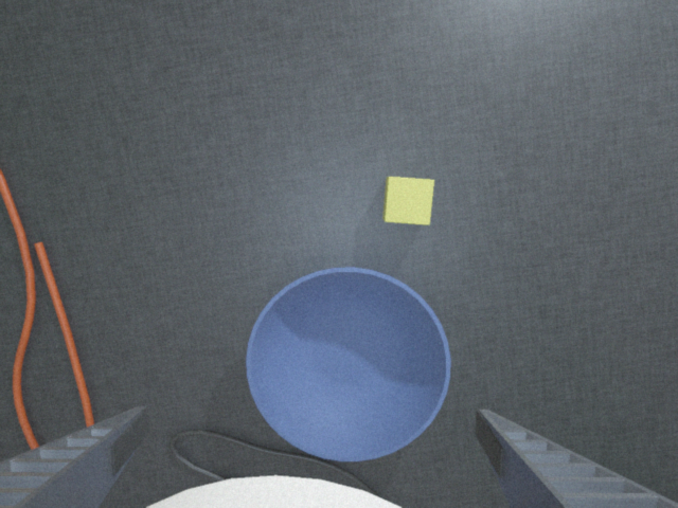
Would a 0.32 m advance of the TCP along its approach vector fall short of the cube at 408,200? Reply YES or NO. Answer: NO
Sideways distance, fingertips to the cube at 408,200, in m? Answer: Right 0.055 m
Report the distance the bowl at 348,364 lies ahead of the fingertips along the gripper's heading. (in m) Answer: About 0.201 m
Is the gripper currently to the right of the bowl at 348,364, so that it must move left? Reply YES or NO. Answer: NO
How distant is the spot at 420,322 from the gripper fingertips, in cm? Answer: About 19.0 cm
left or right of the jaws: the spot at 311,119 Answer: Left
